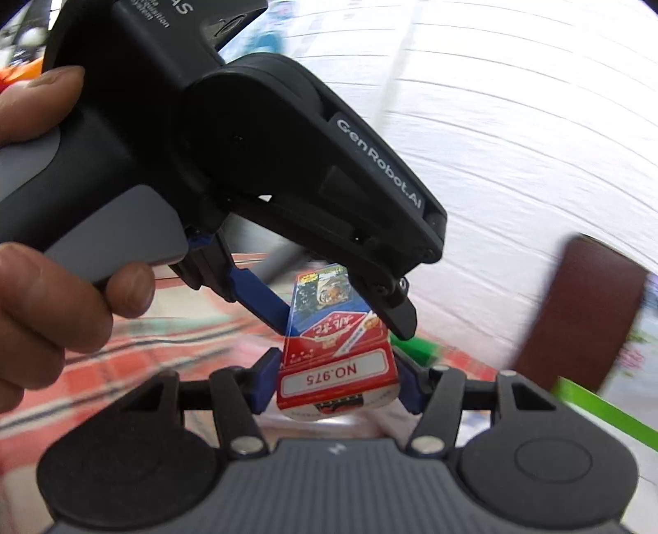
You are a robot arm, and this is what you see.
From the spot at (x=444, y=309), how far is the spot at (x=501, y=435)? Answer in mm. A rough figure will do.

about 496 mm

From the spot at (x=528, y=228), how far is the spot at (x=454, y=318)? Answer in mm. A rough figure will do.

about 206 mm

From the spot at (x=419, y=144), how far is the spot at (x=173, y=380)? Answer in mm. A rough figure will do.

about 564 mm

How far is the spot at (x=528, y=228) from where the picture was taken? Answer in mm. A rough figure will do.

about 426 mm

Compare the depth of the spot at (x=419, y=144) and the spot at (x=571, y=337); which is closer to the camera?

the spot at (x=571, y=337)

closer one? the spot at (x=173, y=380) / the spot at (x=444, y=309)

the spot at (x=173, y=380)

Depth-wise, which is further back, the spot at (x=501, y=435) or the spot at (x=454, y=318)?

the spot at (x=454, y=318)

